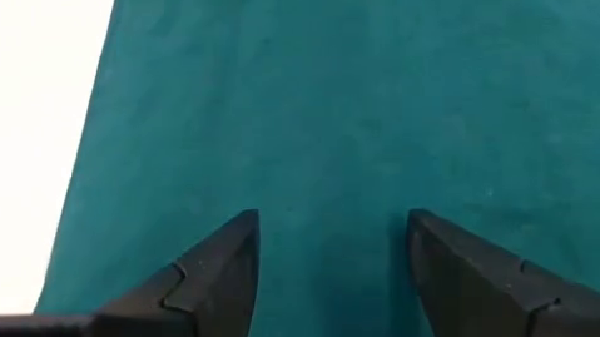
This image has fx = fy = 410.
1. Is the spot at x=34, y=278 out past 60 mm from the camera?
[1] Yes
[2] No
[1]
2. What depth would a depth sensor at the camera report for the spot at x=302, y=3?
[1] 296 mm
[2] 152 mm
[2]
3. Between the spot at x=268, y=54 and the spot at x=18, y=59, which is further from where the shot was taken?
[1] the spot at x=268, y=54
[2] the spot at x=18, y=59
[2]
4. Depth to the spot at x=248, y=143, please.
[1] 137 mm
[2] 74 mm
[1]
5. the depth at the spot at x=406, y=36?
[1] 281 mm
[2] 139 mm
[2]
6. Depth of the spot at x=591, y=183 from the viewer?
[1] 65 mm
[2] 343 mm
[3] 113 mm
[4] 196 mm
[3]
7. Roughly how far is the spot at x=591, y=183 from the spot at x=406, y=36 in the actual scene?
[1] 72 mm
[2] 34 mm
[1]
